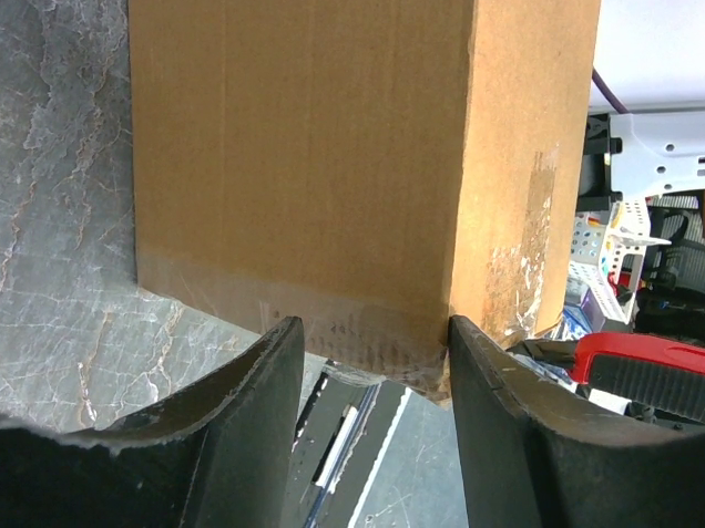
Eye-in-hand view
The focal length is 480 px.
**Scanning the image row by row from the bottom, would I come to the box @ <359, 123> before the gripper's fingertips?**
no

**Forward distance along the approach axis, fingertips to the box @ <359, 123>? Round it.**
about 5 cm

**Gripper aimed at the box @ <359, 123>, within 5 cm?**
yes

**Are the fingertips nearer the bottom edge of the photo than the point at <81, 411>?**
no

